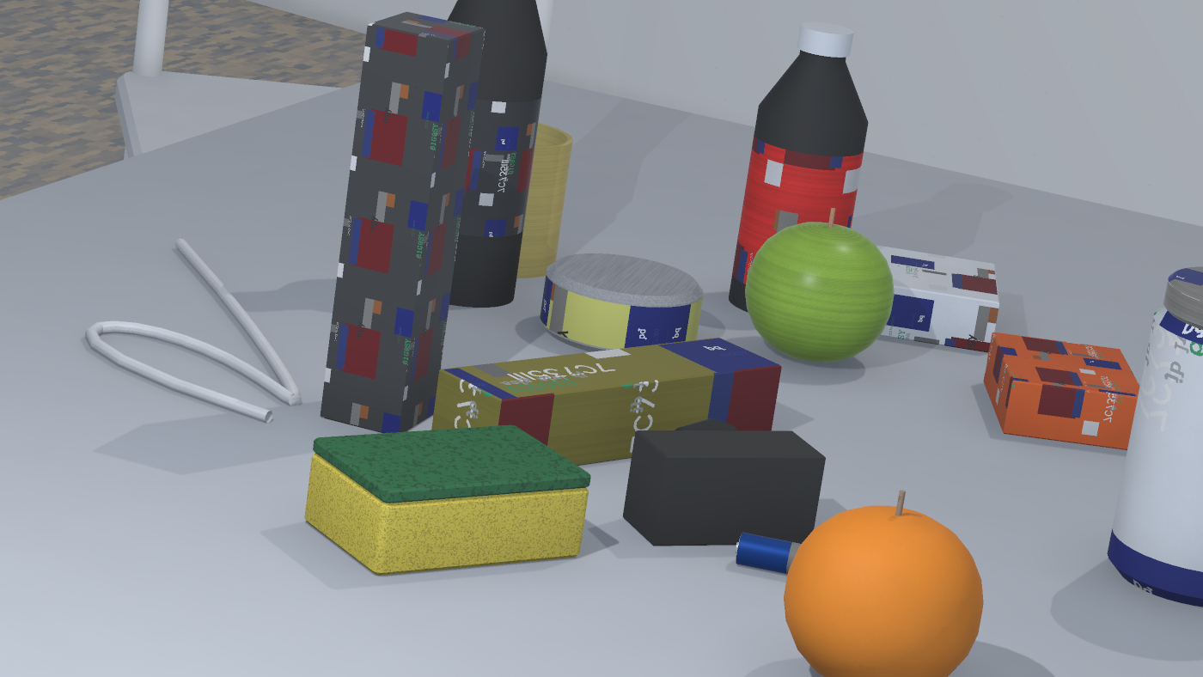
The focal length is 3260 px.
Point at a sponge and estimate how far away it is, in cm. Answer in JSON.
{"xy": [446, 498], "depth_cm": 137.2}
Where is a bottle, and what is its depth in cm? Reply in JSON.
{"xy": [803, 148], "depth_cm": 180.5}
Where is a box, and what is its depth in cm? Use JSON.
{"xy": [612, 395], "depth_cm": 154.0}
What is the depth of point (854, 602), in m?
1.279
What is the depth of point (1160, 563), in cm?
146.8
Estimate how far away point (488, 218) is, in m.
1.758
